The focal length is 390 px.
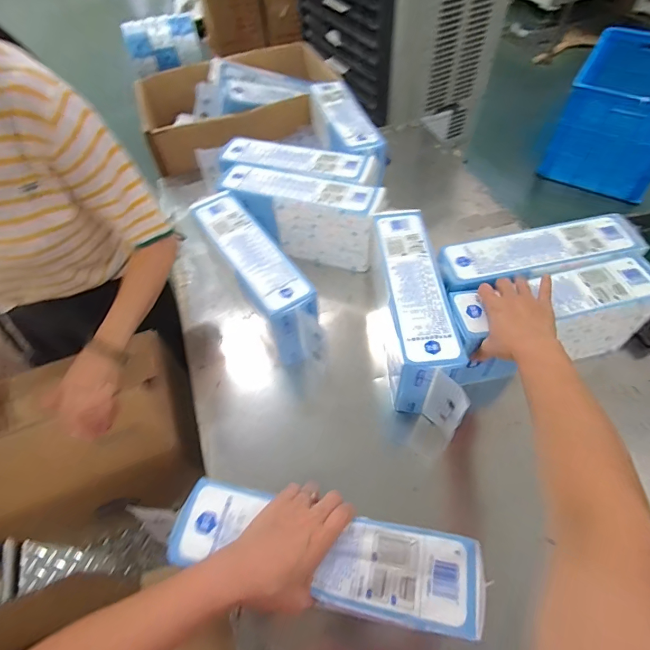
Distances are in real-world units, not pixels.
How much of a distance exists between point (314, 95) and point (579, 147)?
5.199 feet

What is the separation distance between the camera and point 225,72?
107.9 cm

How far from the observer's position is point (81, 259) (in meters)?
0.64

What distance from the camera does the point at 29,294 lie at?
663mm

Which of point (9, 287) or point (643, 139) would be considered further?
point (643, 139)

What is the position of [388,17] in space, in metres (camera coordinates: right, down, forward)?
(0.169, -0.823, 1.044)

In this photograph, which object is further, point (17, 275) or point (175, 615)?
point (17, 275)

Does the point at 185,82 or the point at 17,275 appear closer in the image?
the point at 17,275

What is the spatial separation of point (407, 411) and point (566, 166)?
6.347ft

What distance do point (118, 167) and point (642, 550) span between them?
2.313 ft

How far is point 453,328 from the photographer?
565mm

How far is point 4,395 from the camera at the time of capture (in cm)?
73.2

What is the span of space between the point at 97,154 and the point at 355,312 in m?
0.56

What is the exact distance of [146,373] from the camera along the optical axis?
0.71 metres

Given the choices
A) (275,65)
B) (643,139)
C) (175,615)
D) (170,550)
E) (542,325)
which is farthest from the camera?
(643,139)

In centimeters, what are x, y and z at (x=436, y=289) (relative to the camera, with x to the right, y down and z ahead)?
(17.2, -5.4, 60.5)

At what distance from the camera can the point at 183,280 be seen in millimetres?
857

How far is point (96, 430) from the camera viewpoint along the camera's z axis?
1.976 ft

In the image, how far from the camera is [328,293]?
89.0cm

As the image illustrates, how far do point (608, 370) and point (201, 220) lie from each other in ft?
2.56

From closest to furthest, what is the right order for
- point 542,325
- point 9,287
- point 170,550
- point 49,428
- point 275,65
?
point 170,550 < point 542,325 < point 49,428 < point 9,287 < point 275,65

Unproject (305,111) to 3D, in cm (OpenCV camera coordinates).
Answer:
(-5.3, -58.3, 106.4)

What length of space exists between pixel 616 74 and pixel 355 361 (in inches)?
81.71
